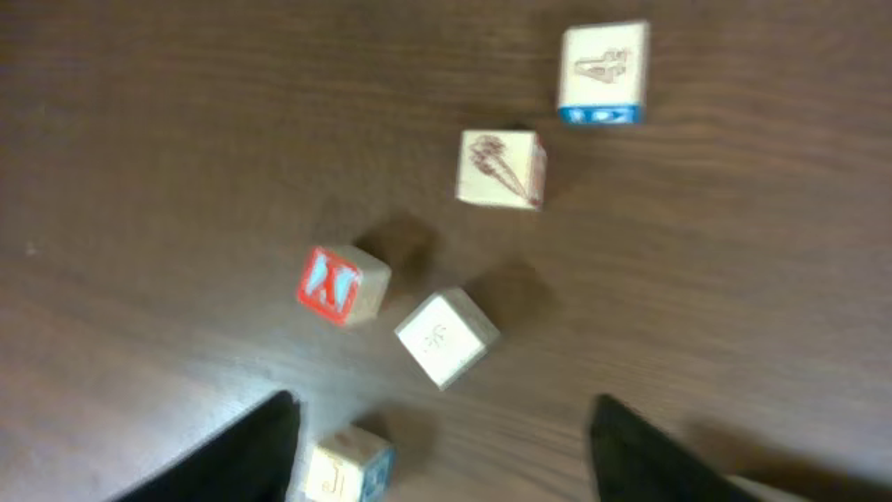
Would it be false to say the pale block located at (503,154) is to the right of the red-faced cube located at (342,287) from the camera's view? Answer: no
To wedge a folded napkin into the gap between the red-faced cube located at (342,287) and the pale block located at (503,154), which side of the pale block located at (503,154) should it go against, from the camera's view: left or right? Answer: left
